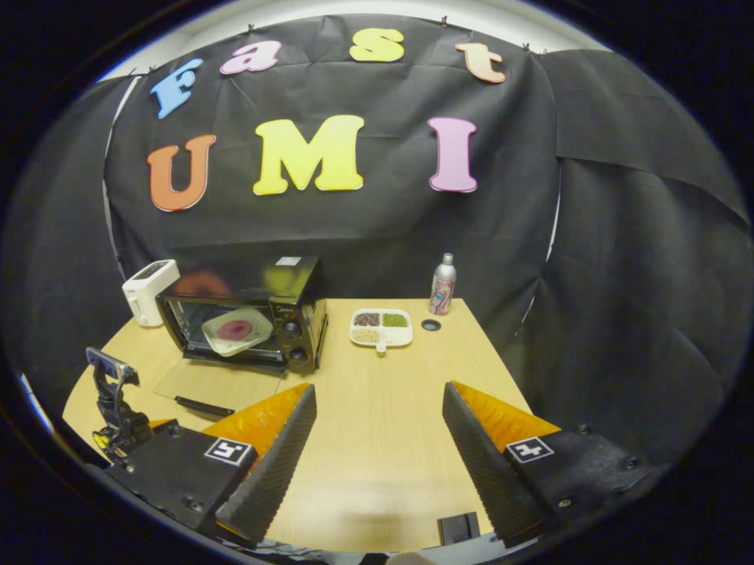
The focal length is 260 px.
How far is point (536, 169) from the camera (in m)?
0.713
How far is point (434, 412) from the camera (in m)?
0.406
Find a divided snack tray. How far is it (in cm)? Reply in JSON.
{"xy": [375, 334], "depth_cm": 61.0}
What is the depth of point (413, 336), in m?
0.621
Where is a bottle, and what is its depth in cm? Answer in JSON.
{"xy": [441, 292], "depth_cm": 68.3}
